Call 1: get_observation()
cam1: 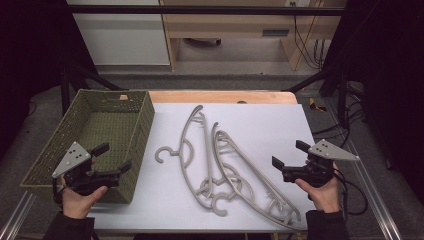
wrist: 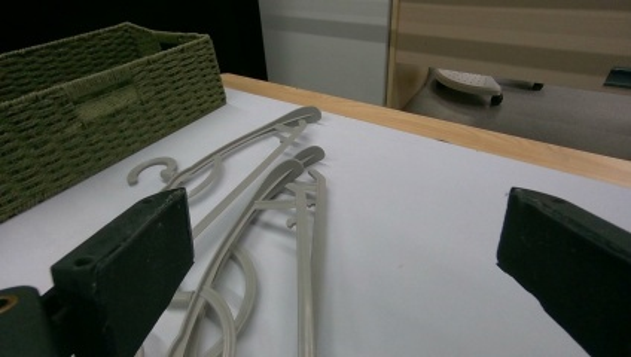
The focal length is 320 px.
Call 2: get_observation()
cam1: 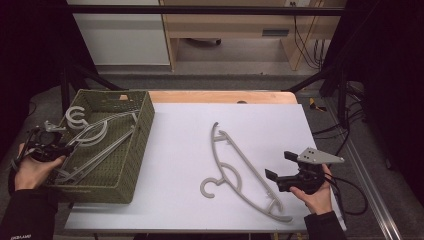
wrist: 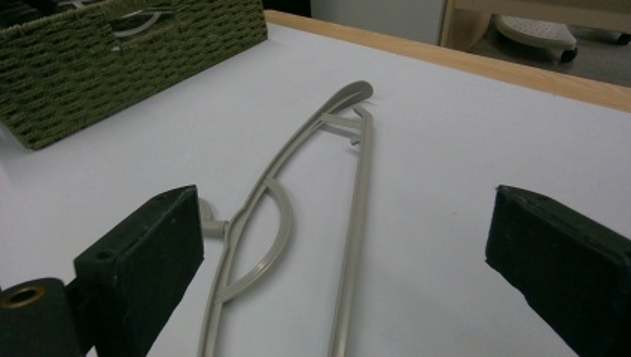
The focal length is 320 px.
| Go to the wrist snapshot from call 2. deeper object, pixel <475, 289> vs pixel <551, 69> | pixel <551, 69> |
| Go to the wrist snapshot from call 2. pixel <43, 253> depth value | 10.7 inches |
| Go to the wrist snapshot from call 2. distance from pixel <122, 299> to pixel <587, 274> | 3.7 inches |
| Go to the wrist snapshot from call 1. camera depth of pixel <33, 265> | 12.8 inches |
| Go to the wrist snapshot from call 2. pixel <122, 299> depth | 2.4 inches |
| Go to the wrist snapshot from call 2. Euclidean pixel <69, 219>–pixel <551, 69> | 73.8 inches |
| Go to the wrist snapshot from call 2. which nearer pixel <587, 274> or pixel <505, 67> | pixel <587, 274> |
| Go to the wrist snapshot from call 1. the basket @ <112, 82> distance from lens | 16.8 inches |
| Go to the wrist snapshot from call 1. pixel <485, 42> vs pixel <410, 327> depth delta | 40.1 inches |
